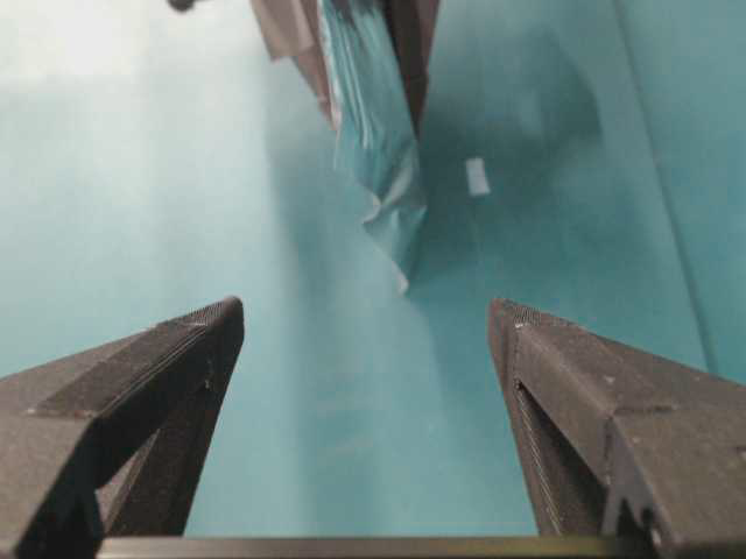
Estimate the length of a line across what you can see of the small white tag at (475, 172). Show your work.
Physical size ≈ 2.0 cm
Edges: (472, 158), (481, 195)
Apparent size = √((481 − 472)² + (195 − 158)²) = 38 px
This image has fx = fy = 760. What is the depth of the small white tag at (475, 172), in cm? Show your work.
Depth = focal length × physical size ÷ apparent size = 760 × 2.0 ÷ 38 = 40.0 cm
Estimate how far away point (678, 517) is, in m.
0.08
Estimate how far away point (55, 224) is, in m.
0.38
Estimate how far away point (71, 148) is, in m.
0.39
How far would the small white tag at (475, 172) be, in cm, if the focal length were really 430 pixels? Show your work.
Depth = focal length × physical size ÷ apparent size = 430 × 2.0 ÷ 38 = 22.6 cm
